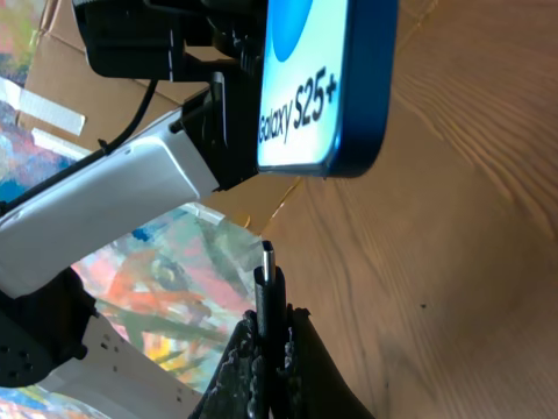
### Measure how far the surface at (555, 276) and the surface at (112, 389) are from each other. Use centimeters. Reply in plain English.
Going straight from the surface at (555, 276) to the surface at (112, 389) covers 40.6 centimeters.

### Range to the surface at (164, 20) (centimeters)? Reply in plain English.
Measured from the camera, the surface at (164, 20) is 20.8 centimeters away.

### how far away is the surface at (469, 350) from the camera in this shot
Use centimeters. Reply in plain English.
In camera coordinates, the surface at (469, 350) has a depth of 37.6 centimeters.

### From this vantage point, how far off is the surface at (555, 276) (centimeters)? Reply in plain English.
Looking through the camera, the surface at (555, 276) is about 33.9 centimeters away.

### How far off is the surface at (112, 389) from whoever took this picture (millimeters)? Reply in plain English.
The camera sees the surface at (112, 389) at a depth of 332 millimeters.

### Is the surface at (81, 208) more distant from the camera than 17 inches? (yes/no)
no

